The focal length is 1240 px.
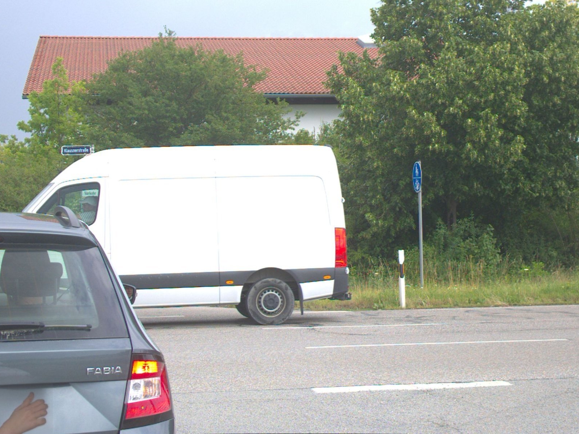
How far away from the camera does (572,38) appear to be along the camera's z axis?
29.7 meters

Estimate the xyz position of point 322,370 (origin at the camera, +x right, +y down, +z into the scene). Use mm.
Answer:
(319, 1461, 11862)

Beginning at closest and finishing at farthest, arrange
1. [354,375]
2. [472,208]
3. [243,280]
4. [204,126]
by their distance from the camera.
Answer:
[354,375], [243,280], [472,208], [204,126]

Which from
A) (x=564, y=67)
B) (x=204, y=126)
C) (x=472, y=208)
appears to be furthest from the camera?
(x=204, y=126)

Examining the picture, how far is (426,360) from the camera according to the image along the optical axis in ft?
41.2

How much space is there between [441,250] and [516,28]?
606 cm

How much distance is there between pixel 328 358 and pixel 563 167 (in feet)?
61.4

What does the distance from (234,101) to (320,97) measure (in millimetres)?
10771

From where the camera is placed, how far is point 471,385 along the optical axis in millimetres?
10396

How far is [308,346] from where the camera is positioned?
14476 millimetres

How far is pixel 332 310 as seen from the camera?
17959mm

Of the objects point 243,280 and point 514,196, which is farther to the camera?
point 514,196

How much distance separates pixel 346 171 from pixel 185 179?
2349 millimetres

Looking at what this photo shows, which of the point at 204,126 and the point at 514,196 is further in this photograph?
the point at 204,126

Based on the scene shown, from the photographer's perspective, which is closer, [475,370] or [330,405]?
[330,405]

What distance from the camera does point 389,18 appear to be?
3264cm

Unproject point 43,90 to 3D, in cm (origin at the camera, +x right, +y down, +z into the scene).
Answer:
(-892, -455, 4508)

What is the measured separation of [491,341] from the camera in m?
14.8

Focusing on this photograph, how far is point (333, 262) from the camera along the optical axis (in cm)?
1791

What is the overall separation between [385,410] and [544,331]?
290 inches

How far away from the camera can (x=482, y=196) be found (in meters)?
30.1

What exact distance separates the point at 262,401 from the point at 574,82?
21323 millimetres

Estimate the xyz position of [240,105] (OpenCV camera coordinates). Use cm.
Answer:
(-142, -321, 3571)
